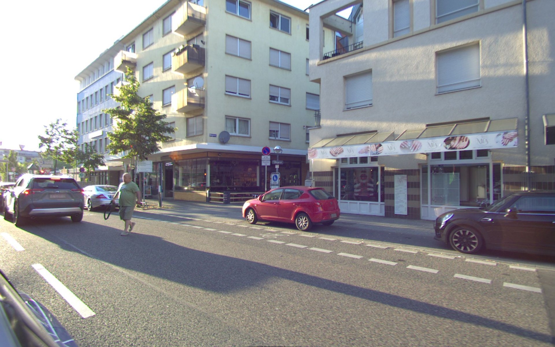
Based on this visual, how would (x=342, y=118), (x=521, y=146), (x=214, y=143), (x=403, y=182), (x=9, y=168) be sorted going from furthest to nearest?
1. (x=9, y=168)
2. (x=214, y=143)
3. (x=342, y=118)
4. (x=403, y=182)
5. (x=521, y=146)

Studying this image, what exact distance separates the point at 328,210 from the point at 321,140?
5795mm

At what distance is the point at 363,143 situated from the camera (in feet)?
38.3

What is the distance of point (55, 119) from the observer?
33662 mm

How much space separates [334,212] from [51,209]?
919 centimetres

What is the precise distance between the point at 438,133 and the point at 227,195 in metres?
13.1

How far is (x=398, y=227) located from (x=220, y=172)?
63.7 ft

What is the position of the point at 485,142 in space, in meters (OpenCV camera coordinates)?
(6.66, -0.92, 9.04)

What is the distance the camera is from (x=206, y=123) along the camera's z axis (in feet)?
69.4

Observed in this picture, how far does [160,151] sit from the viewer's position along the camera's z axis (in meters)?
21.8

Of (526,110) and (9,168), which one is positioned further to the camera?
(9,168)

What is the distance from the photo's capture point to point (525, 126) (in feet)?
30.8

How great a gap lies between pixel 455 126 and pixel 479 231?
5.77 meters

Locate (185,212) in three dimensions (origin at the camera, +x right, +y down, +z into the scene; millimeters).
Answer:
(-4794, 2126, 15685)

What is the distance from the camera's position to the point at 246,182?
2833 centimetres

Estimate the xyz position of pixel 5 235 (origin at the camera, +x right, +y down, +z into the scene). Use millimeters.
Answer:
(-7251, 1658, 7825)

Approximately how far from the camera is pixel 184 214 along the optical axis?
570 inches

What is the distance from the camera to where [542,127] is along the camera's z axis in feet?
29.9

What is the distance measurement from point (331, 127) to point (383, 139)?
104 inches

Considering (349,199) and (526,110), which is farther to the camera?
(349,199)

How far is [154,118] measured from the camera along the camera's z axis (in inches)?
732

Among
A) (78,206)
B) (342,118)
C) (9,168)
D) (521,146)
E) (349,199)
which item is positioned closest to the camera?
(521,146)

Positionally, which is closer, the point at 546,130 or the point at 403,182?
the point at 546,130
